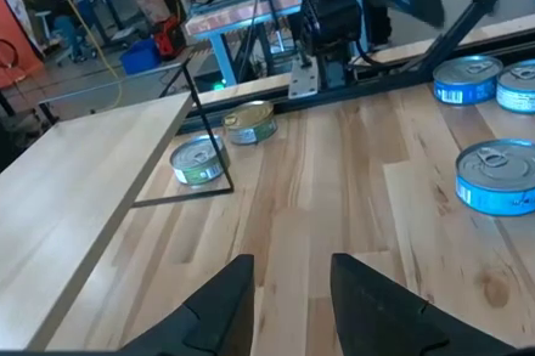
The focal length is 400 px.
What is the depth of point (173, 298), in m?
0.413
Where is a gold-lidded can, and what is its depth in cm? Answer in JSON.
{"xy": [249, 122], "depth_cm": 62.0}
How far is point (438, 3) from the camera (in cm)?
28.2
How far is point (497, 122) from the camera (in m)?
0.484
